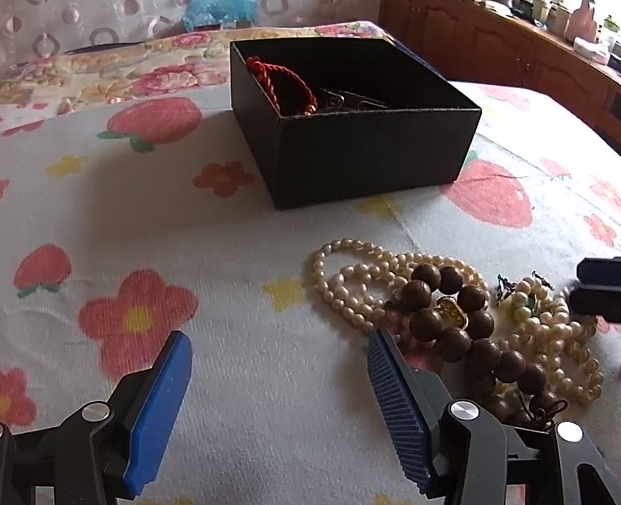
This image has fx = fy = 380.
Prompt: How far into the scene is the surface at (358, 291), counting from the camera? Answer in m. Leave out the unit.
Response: 0.17

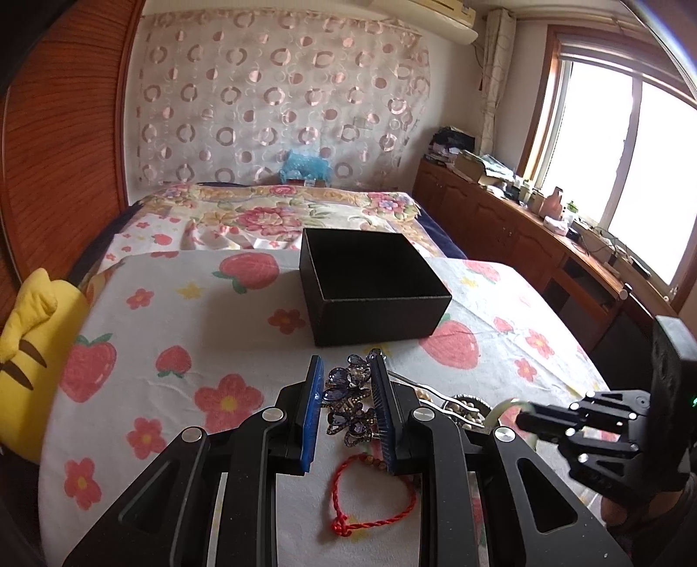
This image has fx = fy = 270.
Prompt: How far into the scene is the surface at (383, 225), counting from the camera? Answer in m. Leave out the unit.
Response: 1.22

